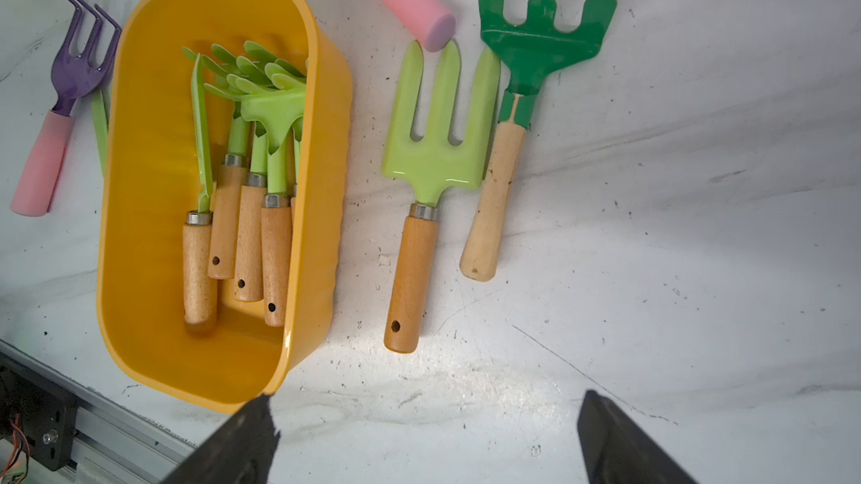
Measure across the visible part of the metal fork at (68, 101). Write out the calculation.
Actual size ≈ 19.5 cm
Endpoints: (48, 207), (88, 4)
Apparent size = √((88 - 48)² + (207 - 4)²) = 207 px
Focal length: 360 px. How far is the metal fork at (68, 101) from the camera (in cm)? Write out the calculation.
Depth = focal length · actual size / apparent size = 360 · 19.5 / 207 = 33.9 cm
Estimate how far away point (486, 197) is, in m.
0.213
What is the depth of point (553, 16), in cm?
21.1
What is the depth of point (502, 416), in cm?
22.9
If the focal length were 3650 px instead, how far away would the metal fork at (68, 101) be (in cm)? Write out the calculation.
Depth = focal length · actual size / apparent size = 3650 · 19.5 / 207 = 343.8 cm
